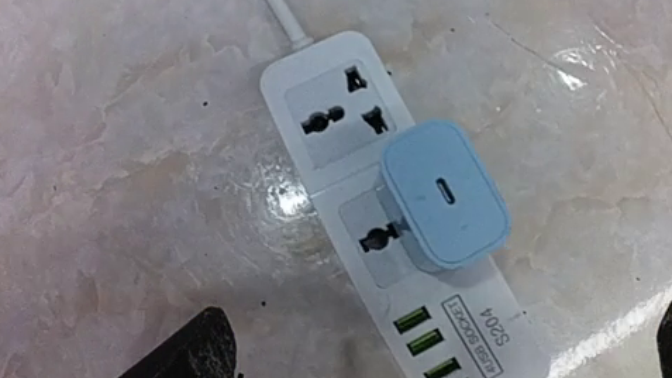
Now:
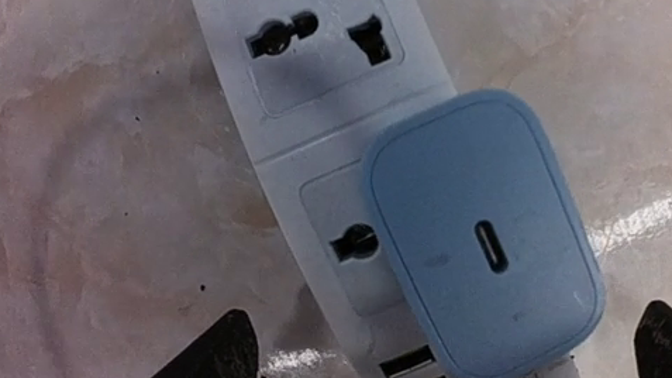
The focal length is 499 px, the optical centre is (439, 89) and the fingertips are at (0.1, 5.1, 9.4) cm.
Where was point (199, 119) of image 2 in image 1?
[261, 186]
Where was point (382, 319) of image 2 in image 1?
[394, 289]
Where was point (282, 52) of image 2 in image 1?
[323, 130]
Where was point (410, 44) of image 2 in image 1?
[399, 121]
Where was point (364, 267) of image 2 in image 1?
[380, 255]
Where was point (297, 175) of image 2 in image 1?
[336, 200]
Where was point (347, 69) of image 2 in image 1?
[363, 137]
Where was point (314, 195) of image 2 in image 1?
[348, 211]
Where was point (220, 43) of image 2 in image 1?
[285, 126]
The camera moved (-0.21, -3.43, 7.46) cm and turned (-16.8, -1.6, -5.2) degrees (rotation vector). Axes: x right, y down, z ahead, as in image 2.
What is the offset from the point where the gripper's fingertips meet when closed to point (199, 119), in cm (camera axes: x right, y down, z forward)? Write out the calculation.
In image 1: (261, 186)
Lens distortion: noticeable, but triangulation still works here
Without the rotation = (261, 186) rotated by (16.8, 1.6, 5.2) degrees = (277, 23)
Shift in y = 23 - 119 = -96 px
Pixels from centre = 23 - 89 = -66 px
Depth = (focal length * move down - pixels from centre * move ahead) / shift = (499 * (-3.43) - (-66) * 7.46) / (-96) = (-1711.57 - (-492.36)) / (-96) = -1219.21 / (-96) = 12.7 cm
Right of the camera ≈ -6.7 cm
Down from the camera ≈ 0.8 cm
Offset = (right, down, depth) - fingertips = (-6.7, 0.8, 12.7) - (0.1, 5.1, 9.4) = (-6.8, -4.3, 3.3) cm
If I closed now, would that point be between the fingertips? no
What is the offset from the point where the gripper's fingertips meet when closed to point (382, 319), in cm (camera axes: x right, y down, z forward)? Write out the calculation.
In image 1: (394, 289)
Lens distortion: noticeable, but triangulation still works here
Without the rotation = (394, 289) rotated by (16.8, 1.6, 5.2) degrees = (400, 129)
Shift in y = 129 - 319 = -190 px
Pixels from centre = 129 - 89 = 40 px
Depth = (focal length * move down - pixels from centre * move ahead) / shift = (499 * (-3.43) - 40 * 7.46) / (-190) = (-1711.57 - 298.4) / (-190) = -2009.97 / (-190) = 10.6 cm
Right of the camera ≈ -1.3 cm
Down from the camera ≈ 5.3 cm
Offset = (right, down, depth) - fingertips = (-1.3, 5.3, 10.6) - (0.1, 5.1, 9.4) = (-1.4, 0.2, 1.2) cm
If I closed now, would that point be between the fingertips? maybe
